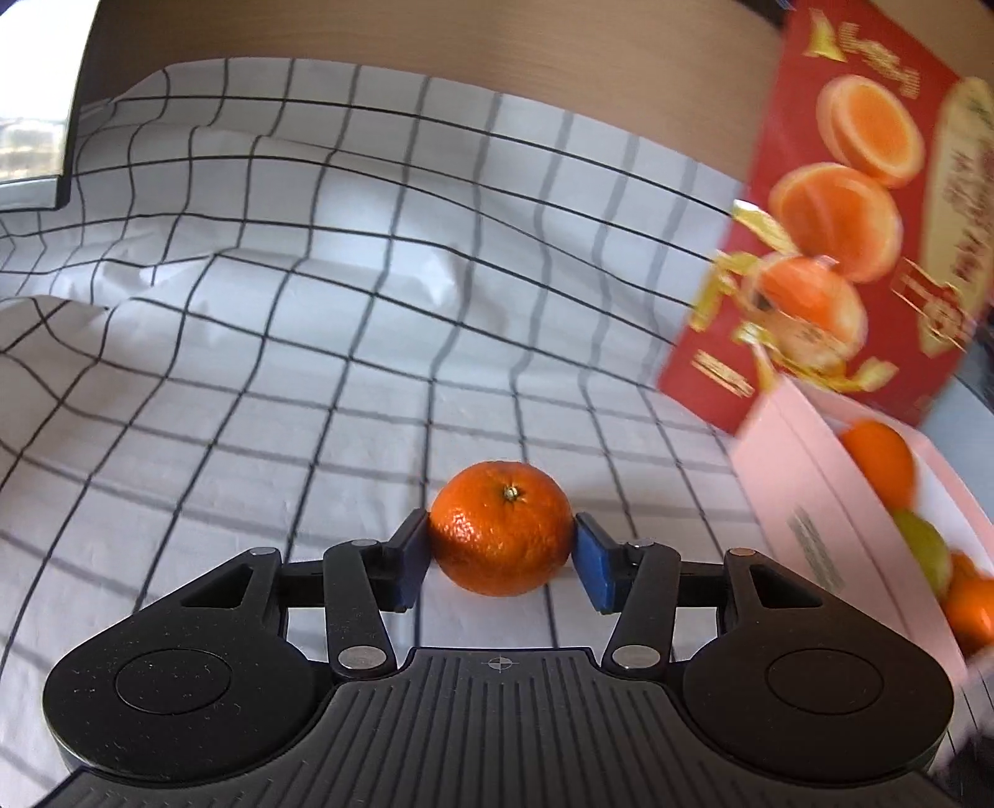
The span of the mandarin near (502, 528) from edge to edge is 1.7 inches.
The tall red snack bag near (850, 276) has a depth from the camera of 8.6 inches.
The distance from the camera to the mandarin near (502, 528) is 5.0 inches.
